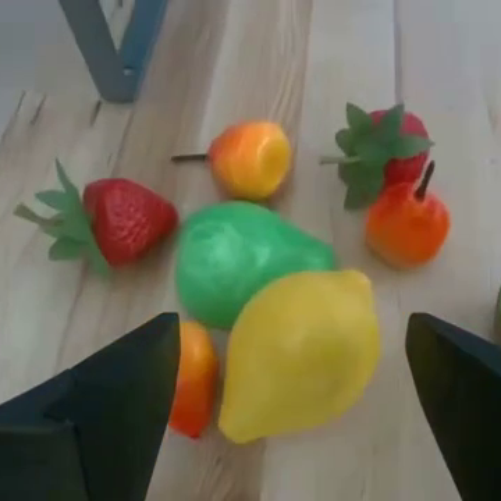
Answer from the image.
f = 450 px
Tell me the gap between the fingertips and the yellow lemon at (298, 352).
approximately 1.6 cm
